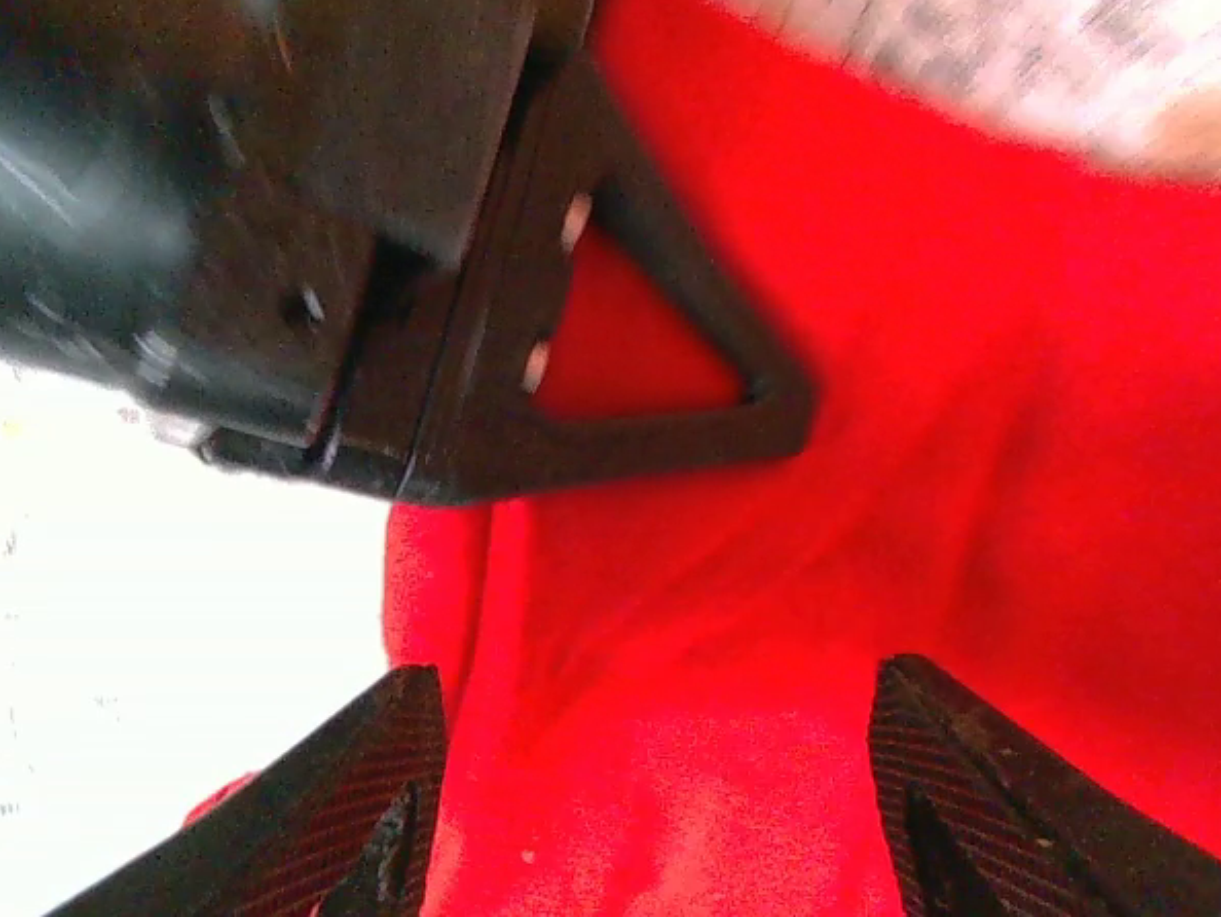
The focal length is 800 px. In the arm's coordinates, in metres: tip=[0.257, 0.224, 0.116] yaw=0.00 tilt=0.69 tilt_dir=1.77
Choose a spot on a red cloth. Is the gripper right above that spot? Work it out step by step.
Red cloth: at (1039, 496)
Where the gripper would land: (727, 646)
Offset right in the image: about 0.073 m
Offset up in the image: about 0.033 m
Image right, in the arm's axes = (cos(yaw), sin(yaw)) = (cos(0.00), sin(0.00)) = (1.000, 0.000)
Image up, in the arm's axes = (-sin(yaw), cos(yaw)) = (0.000, 1.000)
Move = offset right * image right + offset up * image up = 0.073 * (1.000, 0.000) + 0.033 * (0.000, 1.000) = (0.073, 0.033) m
New position = tip + move = (0.257, 0.224) + (0.073, 0.033) = (0.330, 0.257) m
Distance to move = sqrt(0.073^2 + 0.033^2) = 0.080 m
Lined up (within 0.02 m)? 0.080 >= 0.02, so no
